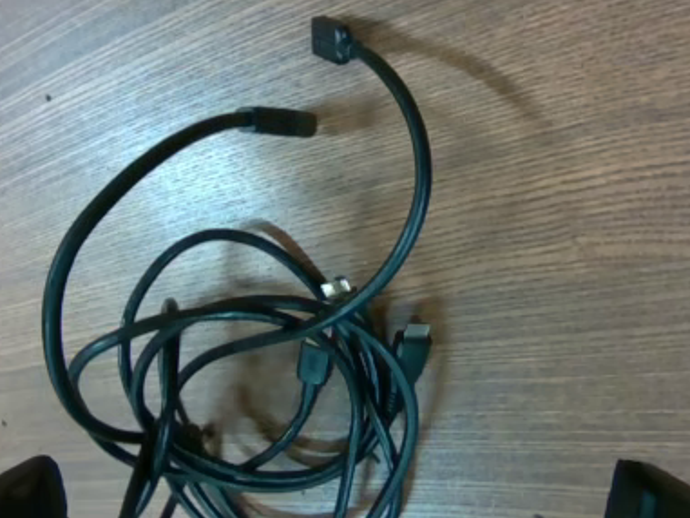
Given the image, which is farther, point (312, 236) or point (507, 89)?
point (312, 236)

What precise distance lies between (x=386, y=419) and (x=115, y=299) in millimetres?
166

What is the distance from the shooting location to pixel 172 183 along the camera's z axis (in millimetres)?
292

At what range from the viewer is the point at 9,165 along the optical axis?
13.27 inches

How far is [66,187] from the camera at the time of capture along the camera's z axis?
0.322 meters

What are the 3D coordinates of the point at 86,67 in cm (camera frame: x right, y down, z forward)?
(-13.2, -9.8, 30.1)

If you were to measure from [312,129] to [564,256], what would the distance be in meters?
0.116

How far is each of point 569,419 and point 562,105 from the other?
122mm

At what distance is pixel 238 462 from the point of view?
12.18 inches

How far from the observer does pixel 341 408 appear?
0.277m

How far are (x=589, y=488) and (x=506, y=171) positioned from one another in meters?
0.133

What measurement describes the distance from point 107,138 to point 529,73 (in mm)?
209

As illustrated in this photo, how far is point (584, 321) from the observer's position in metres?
0.225

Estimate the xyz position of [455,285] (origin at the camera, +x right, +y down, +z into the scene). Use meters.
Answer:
(0.046, 0.011, 0.243)

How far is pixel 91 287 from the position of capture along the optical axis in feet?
1.078

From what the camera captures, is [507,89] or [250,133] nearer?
[507,89]

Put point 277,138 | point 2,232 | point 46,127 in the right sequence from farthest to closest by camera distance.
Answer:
point 2,232 > point 46,127 > point 277,138

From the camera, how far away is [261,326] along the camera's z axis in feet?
0.935

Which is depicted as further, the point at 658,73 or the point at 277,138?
the point at 277,138

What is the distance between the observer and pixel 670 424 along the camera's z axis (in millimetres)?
219

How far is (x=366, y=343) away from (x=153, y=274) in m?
0.122

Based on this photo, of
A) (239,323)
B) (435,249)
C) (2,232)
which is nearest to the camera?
(435,249)

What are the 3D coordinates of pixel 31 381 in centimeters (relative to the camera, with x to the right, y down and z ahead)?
(-19.7, 7.7, 36.6)
